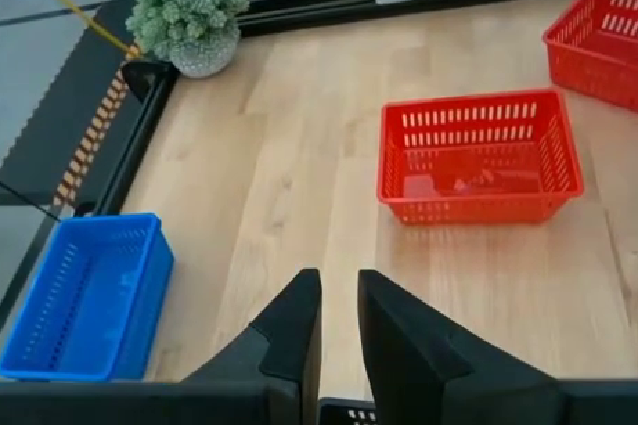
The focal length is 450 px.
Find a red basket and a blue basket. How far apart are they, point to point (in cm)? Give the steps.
Red basket: pixel (480, 165), depth ~ 41.9 cm
Blue basket: pixel (83, 331), depth ~ 43.2 cm
Difference across the image ~ 41.1 cm
Depth difference = 43.2 - 41.9 = 1.3 cm
Distance = sqrt(difference across the image**2 + depth difference**2) = sqrt(41.1**2 + 1.3**2) = 41.1 cm
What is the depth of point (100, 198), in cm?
50.6
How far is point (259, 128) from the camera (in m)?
0.533
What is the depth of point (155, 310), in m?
0.417
